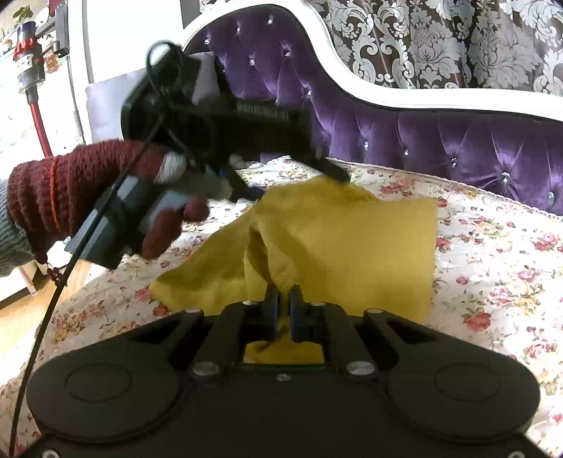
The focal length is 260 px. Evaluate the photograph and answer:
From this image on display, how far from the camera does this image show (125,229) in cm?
15.2

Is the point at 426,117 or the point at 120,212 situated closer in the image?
the point at 120,212

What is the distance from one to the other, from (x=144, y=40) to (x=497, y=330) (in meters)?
1.00

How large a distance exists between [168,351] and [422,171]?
44.2 centimetres

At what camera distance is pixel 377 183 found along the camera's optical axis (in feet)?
1.24

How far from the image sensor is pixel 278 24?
0.49 meters

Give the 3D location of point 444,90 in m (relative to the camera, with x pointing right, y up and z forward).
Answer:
(0.267, 0.235, 0.329)

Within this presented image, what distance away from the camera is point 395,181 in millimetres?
368

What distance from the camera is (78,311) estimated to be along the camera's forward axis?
0.19 m

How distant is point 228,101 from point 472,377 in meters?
0.17

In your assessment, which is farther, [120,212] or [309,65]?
[309,65]

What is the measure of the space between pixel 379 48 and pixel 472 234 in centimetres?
39.0

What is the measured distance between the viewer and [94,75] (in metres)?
0.53

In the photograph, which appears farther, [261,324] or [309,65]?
[309,65]

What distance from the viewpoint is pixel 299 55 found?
0.50 metres

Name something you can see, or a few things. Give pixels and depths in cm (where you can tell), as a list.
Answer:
- mustard-yellow knit garment (352,247)
- floral bedspread (493,254): 20.7 cm

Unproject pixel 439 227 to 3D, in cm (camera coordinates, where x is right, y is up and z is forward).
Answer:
(17.8, 0.5, 26.4)

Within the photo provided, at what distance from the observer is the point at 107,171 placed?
148mm
